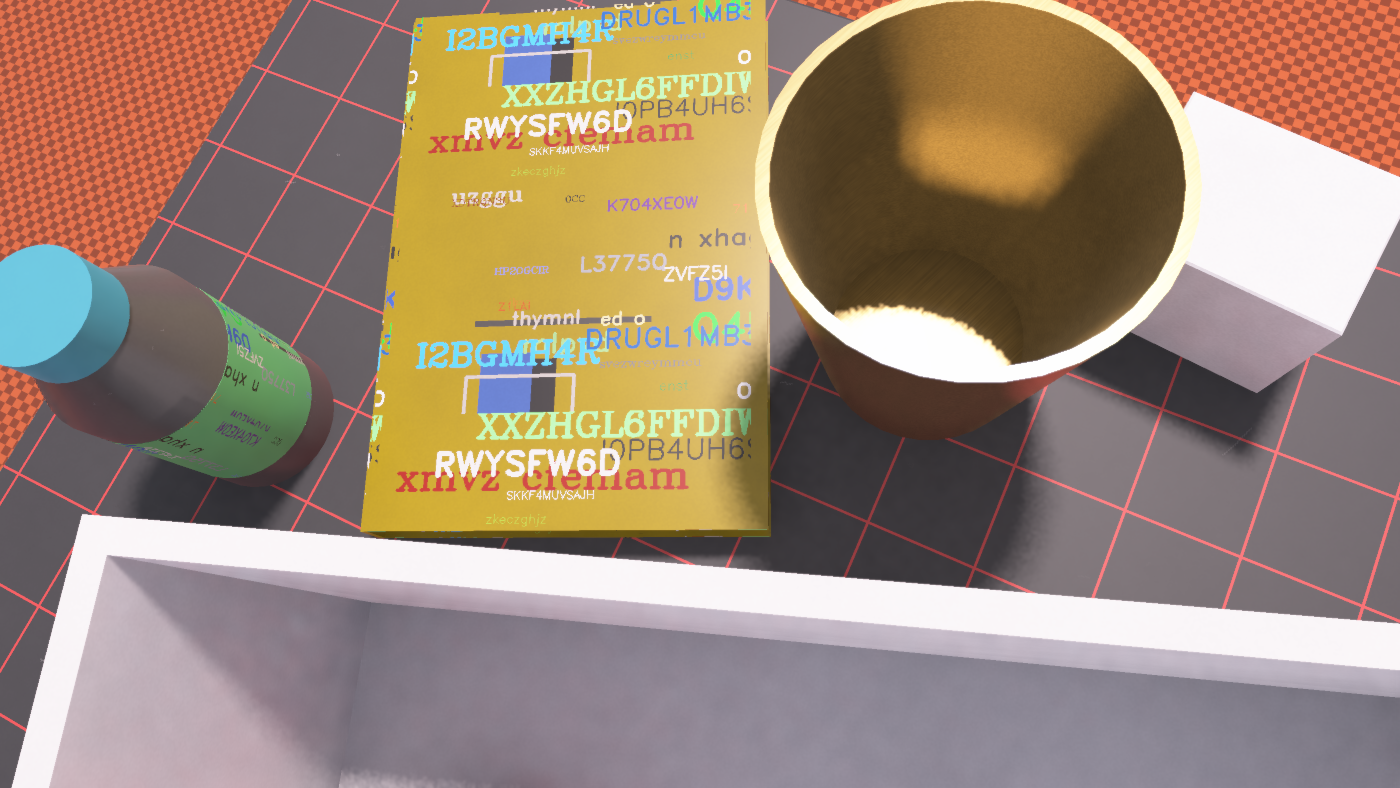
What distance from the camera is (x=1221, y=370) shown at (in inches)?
11.47

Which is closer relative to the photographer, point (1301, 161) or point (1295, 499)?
point (1301, 161)

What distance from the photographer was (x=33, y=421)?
1.111ft

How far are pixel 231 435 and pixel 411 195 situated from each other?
0.096 meters

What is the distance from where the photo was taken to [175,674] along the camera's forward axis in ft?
0.705

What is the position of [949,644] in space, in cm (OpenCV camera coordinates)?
(5.4, 5.4, 21.8)

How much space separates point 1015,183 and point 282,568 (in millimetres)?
201

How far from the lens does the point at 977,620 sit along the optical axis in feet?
0.558

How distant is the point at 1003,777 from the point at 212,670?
200mm

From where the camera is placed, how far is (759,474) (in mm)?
288

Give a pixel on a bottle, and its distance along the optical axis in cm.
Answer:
(161, 367), 25.0 cm

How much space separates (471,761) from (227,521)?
111mm

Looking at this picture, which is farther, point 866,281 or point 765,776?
point 866,281

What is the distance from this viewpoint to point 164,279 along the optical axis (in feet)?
0.853

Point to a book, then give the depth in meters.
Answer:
(578,279), 0.312 meters

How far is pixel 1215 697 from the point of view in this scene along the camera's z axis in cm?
26.9

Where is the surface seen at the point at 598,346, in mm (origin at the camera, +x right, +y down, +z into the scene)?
(-31, -14, 305)

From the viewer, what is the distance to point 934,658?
0.280 metres

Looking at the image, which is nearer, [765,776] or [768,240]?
[768,240]
